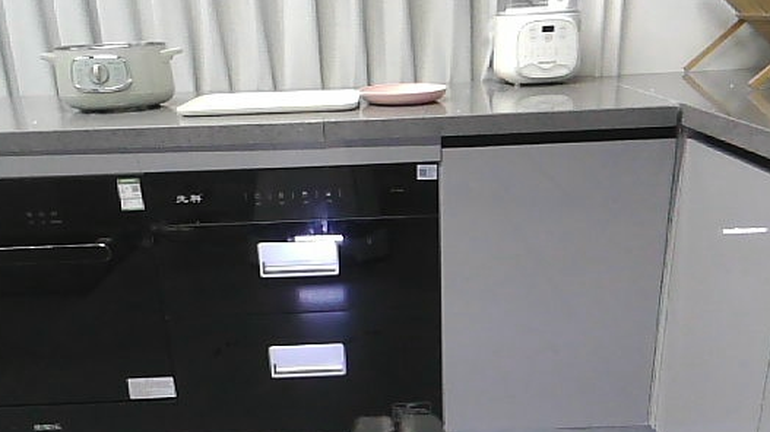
Prompt: How wide should I open the fingers to get around the electric pot located at (108, 75)? Reply in plain English.
Response: Roughly 0.14m.

